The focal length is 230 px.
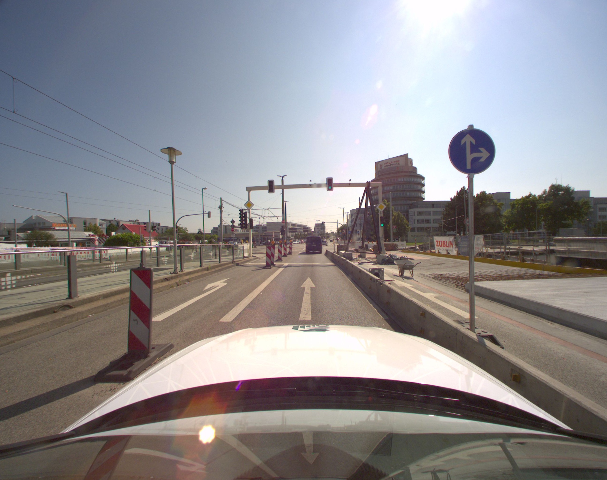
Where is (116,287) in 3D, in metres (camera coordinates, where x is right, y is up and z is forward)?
(-4.91, -1.25, 5.81)

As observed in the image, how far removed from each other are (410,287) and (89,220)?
108 m

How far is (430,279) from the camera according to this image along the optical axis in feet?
28.9

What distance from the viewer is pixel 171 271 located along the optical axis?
8.74 metres

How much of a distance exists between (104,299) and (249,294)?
3.24m

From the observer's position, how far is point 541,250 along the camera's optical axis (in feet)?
35.0

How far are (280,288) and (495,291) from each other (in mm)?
5843

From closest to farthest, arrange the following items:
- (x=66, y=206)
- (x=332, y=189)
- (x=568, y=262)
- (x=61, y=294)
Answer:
(x=61, y=294) → (x=568, y=262) → (x=332, y=189) → (x=66, y=206)

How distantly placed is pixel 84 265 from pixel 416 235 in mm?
70125

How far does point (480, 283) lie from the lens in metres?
6.61

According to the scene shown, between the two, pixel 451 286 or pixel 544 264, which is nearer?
pixel 451 286

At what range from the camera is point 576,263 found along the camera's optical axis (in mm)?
9180

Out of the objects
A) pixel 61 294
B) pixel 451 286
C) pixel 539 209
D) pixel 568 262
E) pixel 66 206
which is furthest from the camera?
pixel 539 209

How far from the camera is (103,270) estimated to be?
11091 millimetres

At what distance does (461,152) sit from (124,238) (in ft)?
144

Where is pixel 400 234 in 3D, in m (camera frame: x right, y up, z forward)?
(23.29, 1.10, 57.14)

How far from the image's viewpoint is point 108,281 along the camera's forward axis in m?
6.74

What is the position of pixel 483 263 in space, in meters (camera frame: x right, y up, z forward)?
(9.53, -1.33, 12.34)

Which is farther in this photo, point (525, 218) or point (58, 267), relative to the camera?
point (525, 218)

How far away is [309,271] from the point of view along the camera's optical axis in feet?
35.8

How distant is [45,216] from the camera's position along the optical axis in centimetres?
7470

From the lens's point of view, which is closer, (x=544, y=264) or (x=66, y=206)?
(x=544, y=264)

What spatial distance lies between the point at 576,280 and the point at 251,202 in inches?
694
